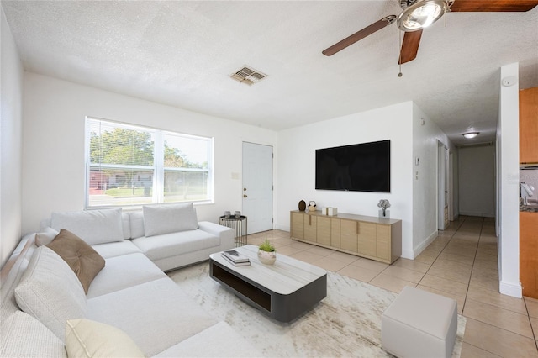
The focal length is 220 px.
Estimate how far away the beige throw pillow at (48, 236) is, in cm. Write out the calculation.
Endpoints: (35, 243), (58, 231)
Physical size ≈ 22.1 cm
Size in the image = sqrt((58 - 35)^2 + (243 - 231)^2) = 26 px
Distance = focal length * physical size / size in the image = 220 * 22.1 / 26 = 187.0 cm
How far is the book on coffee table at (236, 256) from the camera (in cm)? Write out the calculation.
Endpoints: (222, 252), (249, 262)
Physical size ≈ 32.5 cm
Size in the image = sqrt((249 - 222)^2 + (262 - 252)^2) = 29 px
Distance = focal length * physical size / size in the image = 220 * 32.5 / 29 = 246.6 cm
